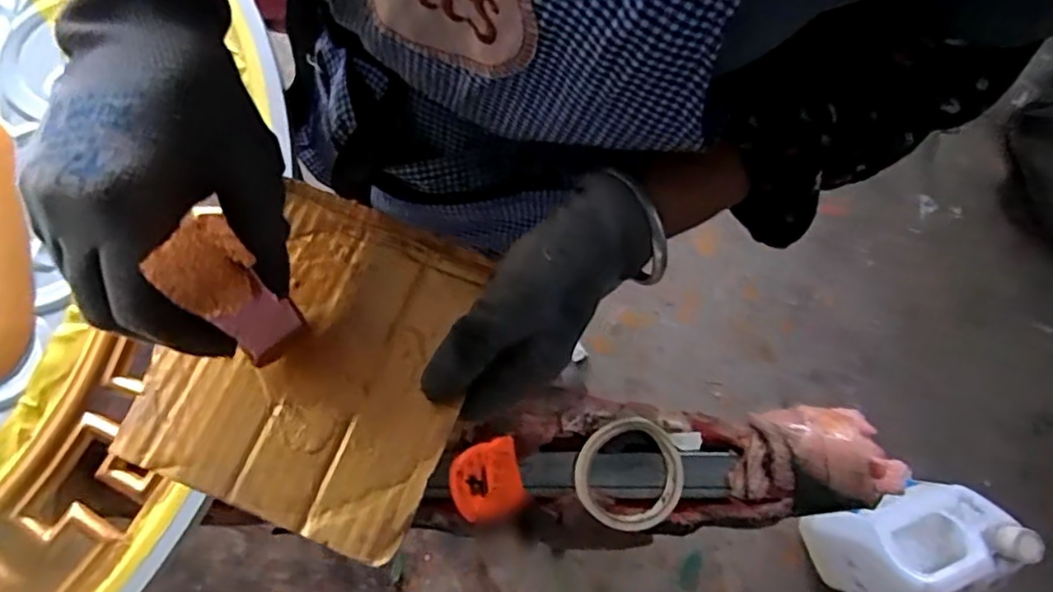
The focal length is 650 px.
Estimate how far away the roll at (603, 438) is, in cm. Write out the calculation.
Edge pixels: (628, 416), (628, 532)
Actual size ≈ 9.8 cm
Size in the image = 532 - 416 = 116 px
Distance = focal length · actual size / size in the image = 650 · 9.8 / 116 = 54.9 cm
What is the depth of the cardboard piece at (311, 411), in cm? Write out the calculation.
Edge pixels: (379, 213), (249, 514)
Actual size ≈ 16.4 cm
Size in the image = √((379 - 249)² + (514 - 213)²) = 328 px
Distance = focal length · actual size / size in the image = 650 · 16.4 / 328 = 32.5 cm
